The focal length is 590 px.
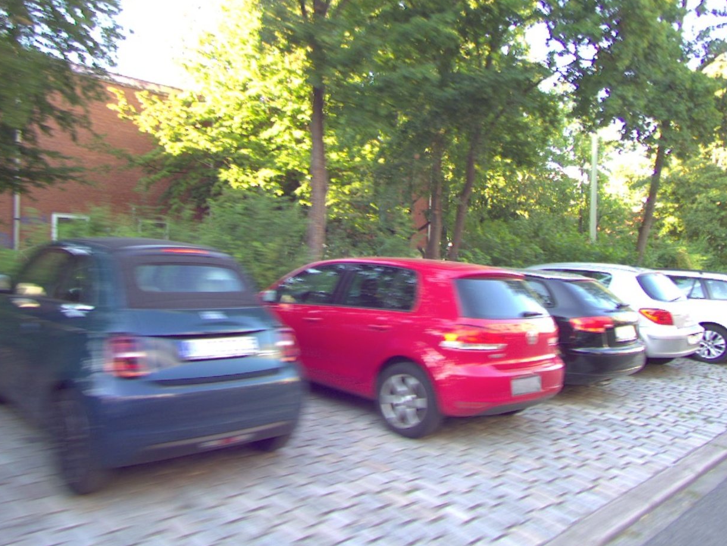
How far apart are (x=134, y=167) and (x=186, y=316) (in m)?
23.3

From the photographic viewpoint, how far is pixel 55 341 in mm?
3576

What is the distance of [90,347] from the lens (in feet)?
10.8

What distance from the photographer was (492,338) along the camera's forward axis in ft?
16.4

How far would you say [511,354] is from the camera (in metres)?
5.08

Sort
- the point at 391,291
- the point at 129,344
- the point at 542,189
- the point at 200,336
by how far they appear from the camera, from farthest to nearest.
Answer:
the point at 542,189, the point at 391,291, the point at 200,336, the point at 129,344

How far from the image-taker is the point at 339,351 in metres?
5.70

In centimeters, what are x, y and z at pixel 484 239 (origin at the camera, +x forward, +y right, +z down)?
(1510, 292, -78)

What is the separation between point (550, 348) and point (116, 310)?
383 centimetres

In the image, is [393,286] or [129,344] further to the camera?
[393,286]

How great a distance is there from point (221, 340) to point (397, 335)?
2.03 m

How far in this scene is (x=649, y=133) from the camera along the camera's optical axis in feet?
47.4

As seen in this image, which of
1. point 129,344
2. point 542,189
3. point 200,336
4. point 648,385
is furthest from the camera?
point 542,189

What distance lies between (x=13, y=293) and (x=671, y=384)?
7.98 m

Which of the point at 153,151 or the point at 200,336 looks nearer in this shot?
the point at 200,336

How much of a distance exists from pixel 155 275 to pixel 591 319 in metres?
4.96

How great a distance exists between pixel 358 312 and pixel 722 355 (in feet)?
25.7

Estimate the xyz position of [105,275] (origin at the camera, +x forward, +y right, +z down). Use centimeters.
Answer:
(351, -161, 1)

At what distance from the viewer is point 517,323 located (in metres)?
5.16

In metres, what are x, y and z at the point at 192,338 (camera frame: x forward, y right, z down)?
(3.47, -1.03, 0.38)

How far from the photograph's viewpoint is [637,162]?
2712 inches

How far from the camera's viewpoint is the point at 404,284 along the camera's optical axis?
17.8 ft

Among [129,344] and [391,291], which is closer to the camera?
[129,344]
